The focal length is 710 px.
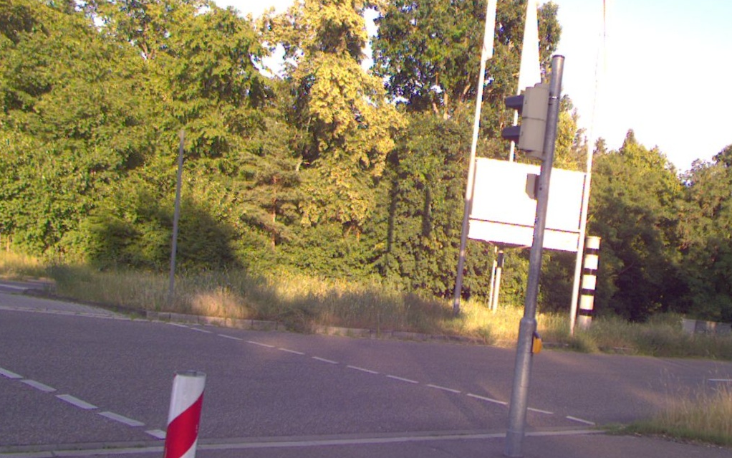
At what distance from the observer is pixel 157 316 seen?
13.5 metres

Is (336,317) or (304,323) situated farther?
(336,317)

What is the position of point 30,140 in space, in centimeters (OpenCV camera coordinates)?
(-1619, -406, 3677)

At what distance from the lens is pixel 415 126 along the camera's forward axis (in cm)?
4165

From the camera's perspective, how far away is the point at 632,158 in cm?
7646

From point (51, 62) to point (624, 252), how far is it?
156 feet

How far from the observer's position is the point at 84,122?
3703 centimetres

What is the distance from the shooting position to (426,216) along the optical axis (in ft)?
133

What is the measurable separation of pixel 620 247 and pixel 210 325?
57631mm

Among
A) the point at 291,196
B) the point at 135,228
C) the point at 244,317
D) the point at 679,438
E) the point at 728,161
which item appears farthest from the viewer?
the point at 728,161

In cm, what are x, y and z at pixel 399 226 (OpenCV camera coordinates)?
(196, -14, 4068)

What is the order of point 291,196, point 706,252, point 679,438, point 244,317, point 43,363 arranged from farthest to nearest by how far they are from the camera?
point 706,252 > point 291,196 > point 244,317 > point 43,363 > point 679,438

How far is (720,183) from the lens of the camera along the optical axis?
58.2 meters

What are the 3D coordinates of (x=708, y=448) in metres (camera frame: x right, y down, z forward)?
(3.81, 2.34, 7.40)

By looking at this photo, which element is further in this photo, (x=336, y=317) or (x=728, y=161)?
(x=728, y=161)

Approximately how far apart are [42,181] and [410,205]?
66.8ft

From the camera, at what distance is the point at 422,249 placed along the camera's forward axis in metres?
39.8

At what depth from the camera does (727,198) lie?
60.1 metres

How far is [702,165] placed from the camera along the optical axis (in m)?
61.0

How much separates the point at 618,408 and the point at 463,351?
499 cm

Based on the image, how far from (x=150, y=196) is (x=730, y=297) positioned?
165ft

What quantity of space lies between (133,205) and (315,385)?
30.1 metres
